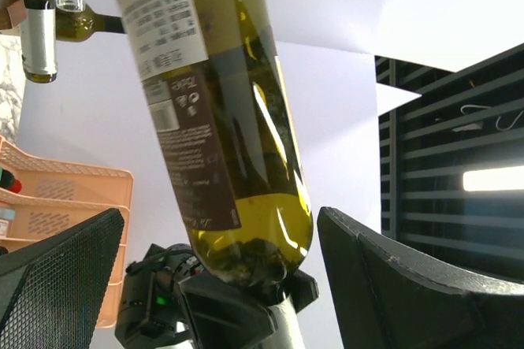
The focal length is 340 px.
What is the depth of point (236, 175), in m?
0.163
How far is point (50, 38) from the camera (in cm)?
30.1
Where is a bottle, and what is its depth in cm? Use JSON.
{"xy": [198, 29], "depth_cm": 14.8}
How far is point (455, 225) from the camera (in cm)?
218.2
